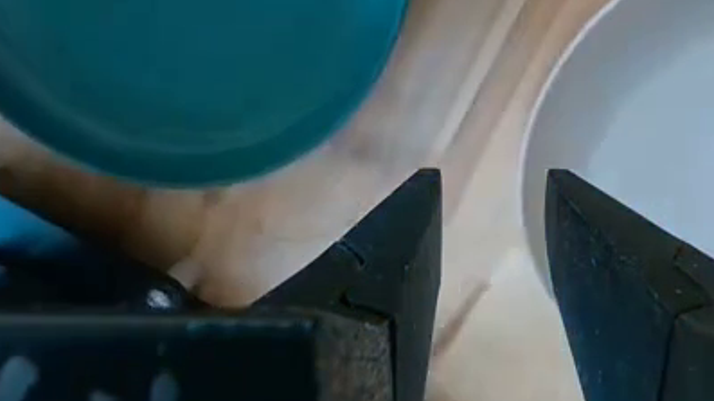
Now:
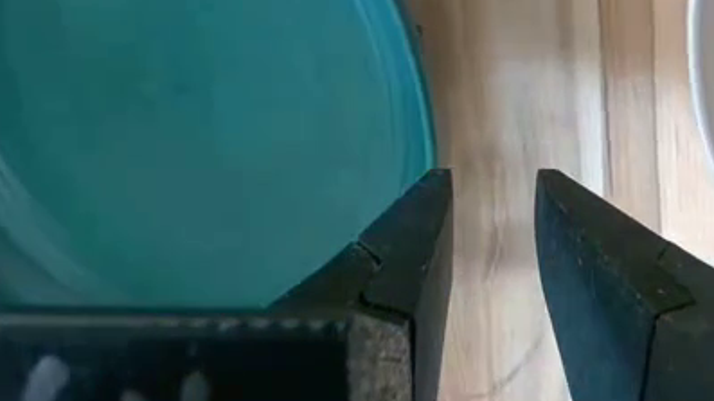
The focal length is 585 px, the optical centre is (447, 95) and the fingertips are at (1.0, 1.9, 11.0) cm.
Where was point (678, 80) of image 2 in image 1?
[532, 88]
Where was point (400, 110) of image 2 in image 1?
[373, 23]
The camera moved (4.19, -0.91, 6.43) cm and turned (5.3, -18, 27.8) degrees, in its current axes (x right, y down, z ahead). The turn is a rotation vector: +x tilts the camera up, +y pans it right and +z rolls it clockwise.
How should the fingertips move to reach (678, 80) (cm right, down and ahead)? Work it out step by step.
Match in image 1: (532, 88)
Lens distortion: small
Corrected for the turn = (532, 88) rotated by (-5.3, 18, -27.8) degrees = (726, 53)
Shift in x = 726 - 678 = 48 px
Pixels from centre = 726 - 447 = 279 px
Depth = (focal length * move right - pixels from centre * move ahead) / shift = (585 * 4.19 - 279 * 6.43) / 48 = (2451.15 - 1793.97) / 48 = 657.18 / 48 = 13.7 cm
Right of the camera = (x - centre x) * depth / focal length = (678 - 447) * 13.7 / 585 = 5.4 cm
Down from the camera = (y - centre y) * depth / focal length = (80 - 95) * 13.7 / 585 = -0.4 cm
Offset = (right, down, depth) - fingertips = (5.4, -0.4, 13.7) - (1.0, 1.9, 11.0) = (4.4, -2.3, 2.7) cm
Between the fingers? no
